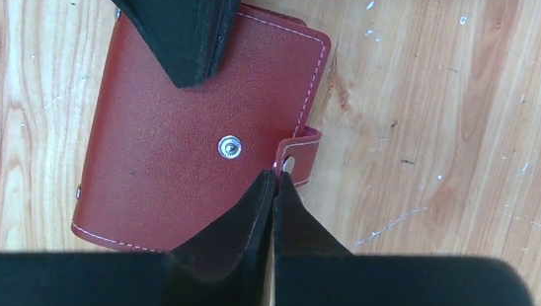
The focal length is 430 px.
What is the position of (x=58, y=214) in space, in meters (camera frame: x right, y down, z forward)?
(-0.091, 0.026, 0.189)

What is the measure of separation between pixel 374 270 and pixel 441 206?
0.177m

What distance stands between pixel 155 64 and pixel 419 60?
10.7cm

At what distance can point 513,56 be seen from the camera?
17.5 centimetres

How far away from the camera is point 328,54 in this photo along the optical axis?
0.158m

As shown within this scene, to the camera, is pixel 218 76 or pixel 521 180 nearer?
pixel 218 76

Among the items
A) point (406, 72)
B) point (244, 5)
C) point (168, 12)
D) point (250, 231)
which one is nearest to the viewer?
point (250, 231)

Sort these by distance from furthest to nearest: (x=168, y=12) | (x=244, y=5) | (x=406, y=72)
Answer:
1. (x=406, y=72)
2. (x=244, y=5)
3. (x=168, y=12)

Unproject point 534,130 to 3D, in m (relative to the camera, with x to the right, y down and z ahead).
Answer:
(0.120, -0.010, 0.185)

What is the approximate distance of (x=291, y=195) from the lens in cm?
11.9

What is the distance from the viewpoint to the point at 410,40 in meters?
0.173

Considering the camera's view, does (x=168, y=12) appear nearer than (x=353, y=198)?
Yes

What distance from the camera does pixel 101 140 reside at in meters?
0.162

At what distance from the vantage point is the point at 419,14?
170 millimetres

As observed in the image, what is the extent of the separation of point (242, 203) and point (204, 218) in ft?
0.202

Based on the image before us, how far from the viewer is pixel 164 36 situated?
0.132 metres

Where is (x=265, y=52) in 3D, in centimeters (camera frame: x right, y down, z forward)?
(-0.2, -3.7, 15.4)

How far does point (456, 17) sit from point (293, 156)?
0.092 meters

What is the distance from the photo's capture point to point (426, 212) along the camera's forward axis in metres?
0.195

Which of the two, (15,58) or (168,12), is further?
(15,58)

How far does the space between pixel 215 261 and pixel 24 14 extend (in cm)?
14.3

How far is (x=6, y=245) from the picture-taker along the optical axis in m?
0.192

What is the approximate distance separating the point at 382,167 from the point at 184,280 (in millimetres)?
157
